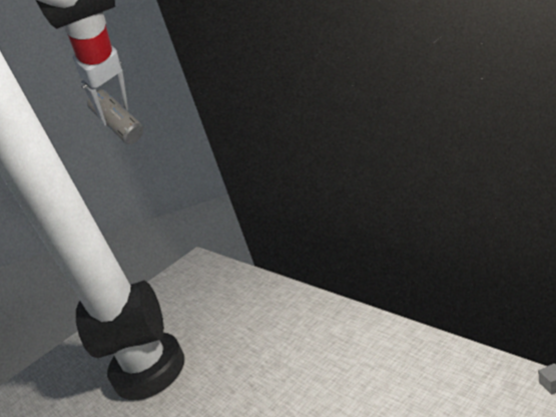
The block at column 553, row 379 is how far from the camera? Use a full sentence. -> The estimated depth of the block at column 553, row 379 from the camera is 585 mm.
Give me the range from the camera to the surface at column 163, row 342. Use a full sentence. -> The surface at column 163, row 342 appears at a camera distance of 814 mm.
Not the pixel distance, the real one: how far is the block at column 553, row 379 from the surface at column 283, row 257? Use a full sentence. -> Measured point to point, the block at column 553, row 379 and the surface at column 283, row 257 are 669 mm apart.
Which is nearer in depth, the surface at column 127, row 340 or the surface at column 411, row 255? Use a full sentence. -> Looking at the surface at column 127, row 340 and the surface at column 411, row 255, the camera sits closer to the surface at column 127, row 340.
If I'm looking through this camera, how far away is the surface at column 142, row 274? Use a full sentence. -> The camera sees the surface at column 142, row 274 at a depth of 2784 mm.
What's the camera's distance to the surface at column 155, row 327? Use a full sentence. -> The distance between the lens and the surface at column 155, row 327 is 752 mm.
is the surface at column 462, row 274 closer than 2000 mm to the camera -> yes
